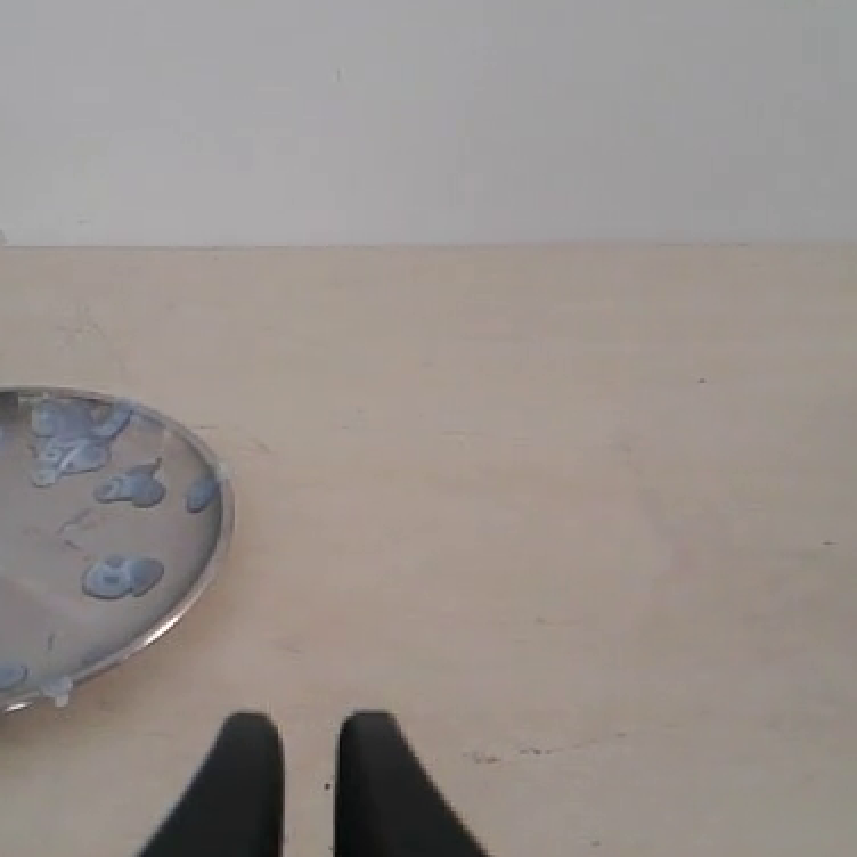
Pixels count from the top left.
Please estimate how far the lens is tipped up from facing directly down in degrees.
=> Approximately 58 degrees.
